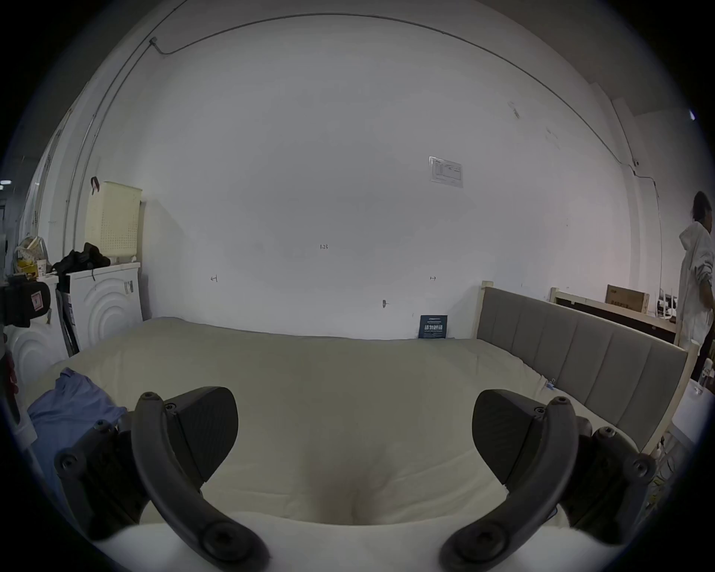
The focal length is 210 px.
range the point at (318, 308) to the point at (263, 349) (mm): 370
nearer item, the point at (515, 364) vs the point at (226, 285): point at (515, 364)
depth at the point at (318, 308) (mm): 1110
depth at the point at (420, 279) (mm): 1138
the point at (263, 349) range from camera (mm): 852
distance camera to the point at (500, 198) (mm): 1103
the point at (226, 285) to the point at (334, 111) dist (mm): 1182
